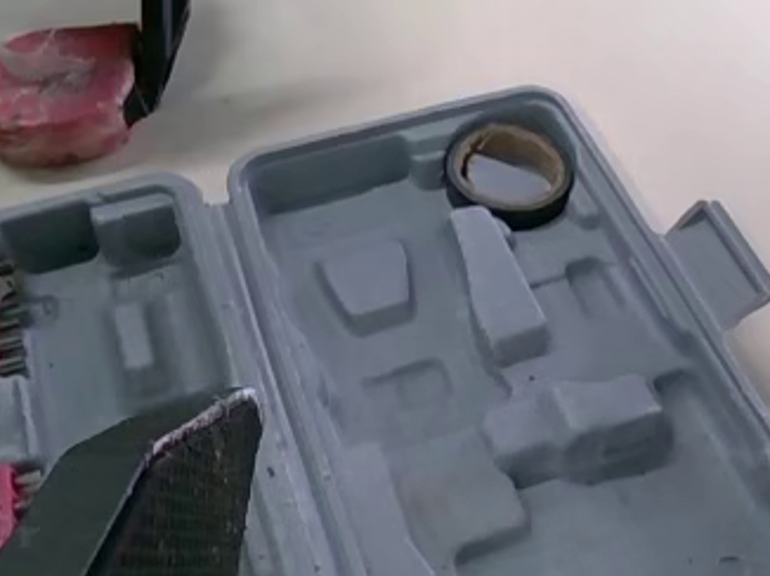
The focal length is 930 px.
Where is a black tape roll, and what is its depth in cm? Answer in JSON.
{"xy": [511, 145], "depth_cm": 32.8}
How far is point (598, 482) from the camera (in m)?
0.259
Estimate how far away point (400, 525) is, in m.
0.239
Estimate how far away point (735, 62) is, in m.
0.374
